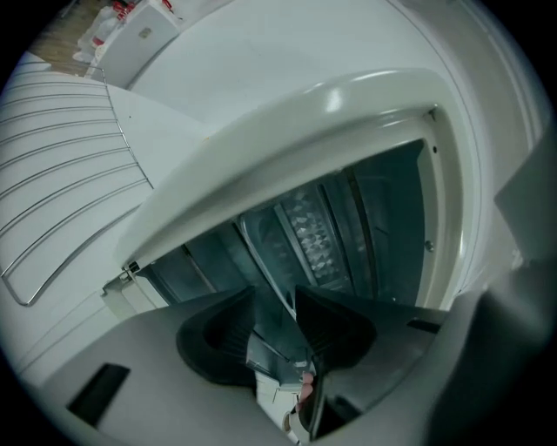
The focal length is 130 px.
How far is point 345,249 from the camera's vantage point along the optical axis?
26.2 centimetres

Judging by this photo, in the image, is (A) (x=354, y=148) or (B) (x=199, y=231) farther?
(B) (x=199, y=231)

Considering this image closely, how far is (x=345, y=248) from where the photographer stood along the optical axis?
26.1 centimetres

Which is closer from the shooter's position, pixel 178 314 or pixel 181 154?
pixel 178 314

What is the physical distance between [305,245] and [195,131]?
46.8 cm

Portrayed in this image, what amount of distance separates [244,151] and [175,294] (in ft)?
0.523

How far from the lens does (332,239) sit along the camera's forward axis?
0.307 meters

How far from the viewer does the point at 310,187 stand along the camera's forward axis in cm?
27.2

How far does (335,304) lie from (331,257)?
11.19 inches

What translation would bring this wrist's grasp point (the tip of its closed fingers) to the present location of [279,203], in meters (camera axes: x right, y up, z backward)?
(-0.003, 0.098, -0.178)

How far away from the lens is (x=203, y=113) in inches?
14.48

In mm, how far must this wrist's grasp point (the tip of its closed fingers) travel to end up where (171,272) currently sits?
122

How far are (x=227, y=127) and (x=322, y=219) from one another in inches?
11.34

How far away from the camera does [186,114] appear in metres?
0.293

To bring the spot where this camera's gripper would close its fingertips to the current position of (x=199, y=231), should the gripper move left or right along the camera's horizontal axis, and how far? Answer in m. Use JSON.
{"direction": "left", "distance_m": 0.051}

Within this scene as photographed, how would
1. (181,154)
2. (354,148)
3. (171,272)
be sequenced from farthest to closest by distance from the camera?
1. (181,154)
2. (171,272)
3. (354,148)

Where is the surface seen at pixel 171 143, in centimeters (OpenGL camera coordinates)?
(-23.1, 17.4, -21.2)

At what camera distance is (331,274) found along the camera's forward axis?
0.339 m

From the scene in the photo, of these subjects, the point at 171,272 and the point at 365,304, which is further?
the point at 171,272

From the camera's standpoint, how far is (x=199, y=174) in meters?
0.038

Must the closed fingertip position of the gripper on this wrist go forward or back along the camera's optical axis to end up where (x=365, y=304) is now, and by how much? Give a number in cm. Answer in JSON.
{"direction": "back", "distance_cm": 5.3}

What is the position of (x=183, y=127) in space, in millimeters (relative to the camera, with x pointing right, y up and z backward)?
(-256, 260, -263)

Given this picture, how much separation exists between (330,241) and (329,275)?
10.7 centimetres

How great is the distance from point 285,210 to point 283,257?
0.395 feet

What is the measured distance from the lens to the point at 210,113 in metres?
0.368

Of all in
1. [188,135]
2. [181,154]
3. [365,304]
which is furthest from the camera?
[188,135]

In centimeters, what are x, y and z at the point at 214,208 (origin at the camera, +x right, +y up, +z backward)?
(-2.4, 0.6, -4.7)
